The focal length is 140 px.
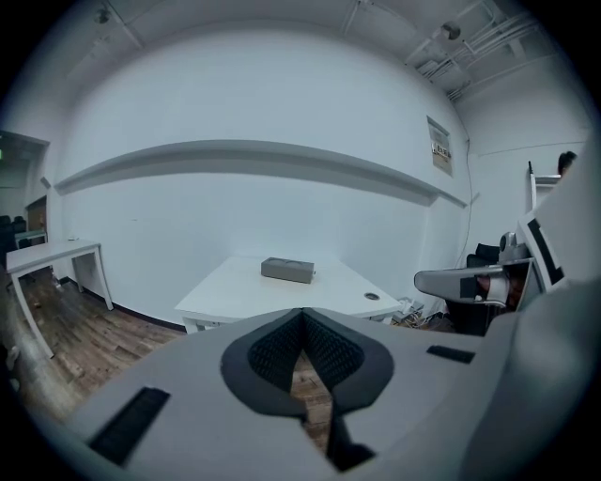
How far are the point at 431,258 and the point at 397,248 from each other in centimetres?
48.9

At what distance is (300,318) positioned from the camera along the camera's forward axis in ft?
0.323

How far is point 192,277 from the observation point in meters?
0.898

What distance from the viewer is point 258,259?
2.972 ft

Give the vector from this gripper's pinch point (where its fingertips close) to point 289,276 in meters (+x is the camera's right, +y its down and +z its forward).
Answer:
(-0.061, 0.116, 0.536)

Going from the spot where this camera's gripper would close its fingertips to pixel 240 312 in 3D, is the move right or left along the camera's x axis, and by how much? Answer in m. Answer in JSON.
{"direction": "left", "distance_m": 0.191}

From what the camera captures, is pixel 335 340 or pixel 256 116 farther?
pixel 256 116

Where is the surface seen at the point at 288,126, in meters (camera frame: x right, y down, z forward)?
(-0.072, -0.675, 0.705)

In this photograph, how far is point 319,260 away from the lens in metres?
1.028

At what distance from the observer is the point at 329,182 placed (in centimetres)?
95.5

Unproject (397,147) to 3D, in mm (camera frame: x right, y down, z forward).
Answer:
(729, -705, 833)

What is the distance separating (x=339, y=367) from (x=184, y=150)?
4.073 feet

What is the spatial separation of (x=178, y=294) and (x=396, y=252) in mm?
1911

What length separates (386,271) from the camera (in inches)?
45.79

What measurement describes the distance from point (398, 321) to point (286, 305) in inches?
42.44

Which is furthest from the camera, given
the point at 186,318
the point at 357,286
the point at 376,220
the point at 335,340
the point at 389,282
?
the point at 389,282

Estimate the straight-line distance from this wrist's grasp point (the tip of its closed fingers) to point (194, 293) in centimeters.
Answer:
51.8

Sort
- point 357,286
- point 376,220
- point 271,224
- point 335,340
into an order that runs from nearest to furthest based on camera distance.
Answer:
point 335,340 < point 357,286 < point 271,224 < point 376,220

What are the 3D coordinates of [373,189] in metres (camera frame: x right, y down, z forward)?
(0.574, -0.406, 1.021)

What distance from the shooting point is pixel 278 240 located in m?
0.959

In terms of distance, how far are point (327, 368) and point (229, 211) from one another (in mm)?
980

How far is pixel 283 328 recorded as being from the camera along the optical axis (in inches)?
3.23

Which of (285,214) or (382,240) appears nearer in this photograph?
(285,214)

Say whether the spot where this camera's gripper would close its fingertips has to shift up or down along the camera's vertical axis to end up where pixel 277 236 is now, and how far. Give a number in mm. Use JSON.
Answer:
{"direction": "up", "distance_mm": 81}

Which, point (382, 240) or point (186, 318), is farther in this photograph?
point (382, 240)

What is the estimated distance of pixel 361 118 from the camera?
0.761 meters

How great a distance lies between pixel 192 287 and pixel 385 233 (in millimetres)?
1626
